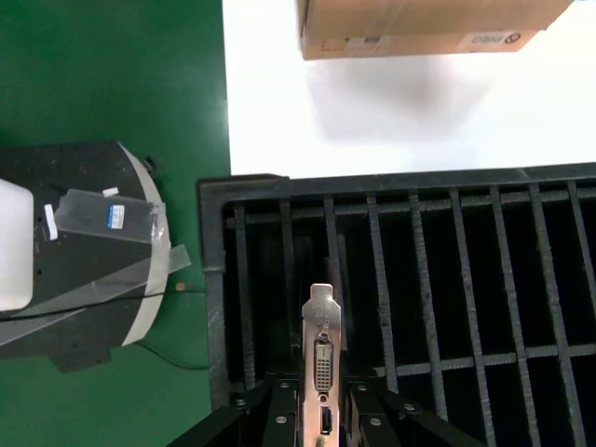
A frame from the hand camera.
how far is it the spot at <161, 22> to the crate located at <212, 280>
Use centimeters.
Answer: Roughly 136.2 centimeters
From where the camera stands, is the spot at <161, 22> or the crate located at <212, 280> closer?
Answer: The crate located at <212, 280>
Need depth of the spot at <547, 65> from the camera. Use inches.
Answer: Roughly 19.7 inches
